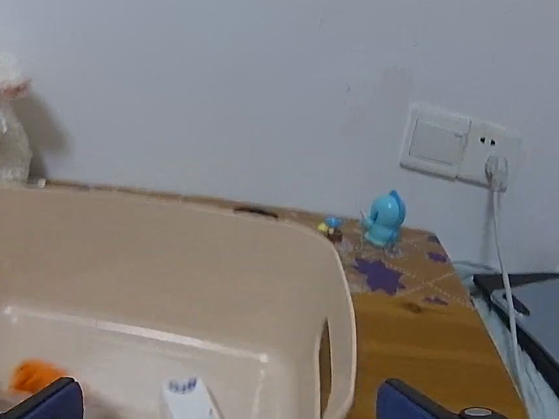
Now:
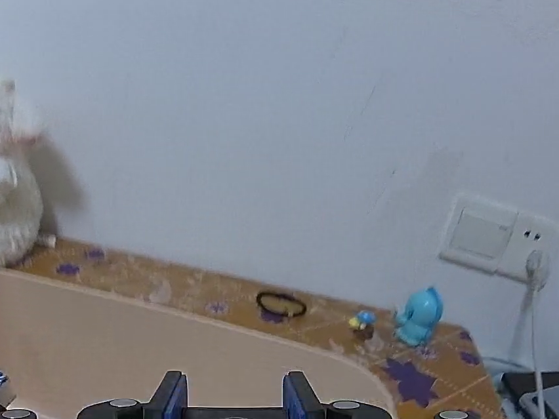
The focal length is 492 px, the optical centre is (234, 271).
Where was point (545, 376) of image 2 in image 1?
[514, 276]
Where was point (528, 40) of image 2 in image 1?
out of view
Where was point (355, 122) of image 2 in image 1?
[309, 47]
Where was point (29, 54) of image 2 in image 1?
[8, 16]
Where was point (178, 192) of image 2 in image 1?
[153, 125]
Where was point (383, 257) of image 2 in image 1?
[347, 169]
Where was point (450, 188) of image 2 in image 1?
[403, 101]
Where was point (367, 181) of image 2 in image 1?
[324, 100]
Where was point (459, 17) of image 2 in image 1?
out of view
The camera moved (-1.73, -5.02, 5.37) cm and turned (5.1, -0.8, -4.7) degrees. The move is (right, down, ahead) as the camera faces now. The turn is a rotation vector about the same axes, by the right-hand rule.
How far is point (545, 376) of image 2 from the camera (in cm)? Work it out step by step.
Match in image 1: (514, 276)
Lens distortion: too large to triangulate
Estimated depth ~ 59.2 cm
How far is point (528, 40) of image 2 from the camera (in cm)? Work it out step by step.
Match in image 1: out of view, so can't triangulate
Estimated depth ~ 46.5 cm
